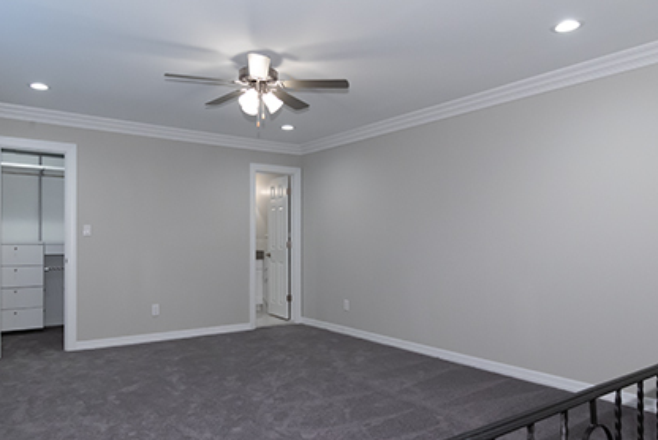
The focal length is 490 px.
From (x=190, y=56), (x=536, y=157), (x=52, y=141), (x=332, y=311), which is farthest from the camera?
(x=332, y=311)

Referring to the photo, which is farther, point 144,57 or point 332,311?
point 332,311

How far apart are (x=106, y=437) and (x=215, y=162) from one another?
3.77 metres

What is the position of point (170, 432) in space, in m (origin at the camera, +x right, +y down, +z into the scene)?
(-0.97, 1.29, 2.85)

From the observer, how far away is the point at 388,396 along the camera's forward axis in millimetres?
3616

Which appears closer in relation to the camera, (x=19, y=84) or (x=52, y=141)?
(x=19, y=84)

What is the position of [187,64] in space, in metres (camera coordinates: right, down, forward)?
(-1.05, -1.14, 3.57)

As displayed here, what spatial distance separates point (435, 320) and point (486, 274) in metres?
0.73

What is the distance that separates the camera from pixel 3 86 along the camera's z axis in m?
4.03

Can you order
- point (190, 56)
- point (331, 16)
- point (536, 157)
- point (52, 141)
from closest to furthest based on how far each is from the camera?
point (331, 16) → point (190, 56) → point (536, 157) → point (52, 141)

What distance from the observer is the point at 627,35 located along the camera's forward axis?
328cm

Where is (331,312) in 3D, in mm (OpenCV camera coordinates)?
(16, 1179, 6133)

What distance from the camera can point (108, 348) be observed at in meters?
4.96

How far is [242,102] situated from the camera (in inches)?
136

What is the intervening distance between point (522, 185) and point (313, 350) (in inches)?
101

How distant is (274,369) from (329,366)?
518mm

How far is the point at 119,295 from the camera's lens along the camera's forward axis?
5.20 metres

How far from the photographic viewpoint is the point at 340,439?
111 inches

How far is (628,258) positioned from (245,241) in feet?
13.4

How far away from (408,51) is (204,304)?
12.5ft

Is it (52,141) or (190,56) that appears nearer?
(190,56)

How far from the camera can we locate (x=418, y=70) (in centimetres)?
382

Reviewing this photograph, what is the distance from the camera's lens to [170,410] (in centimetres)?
321
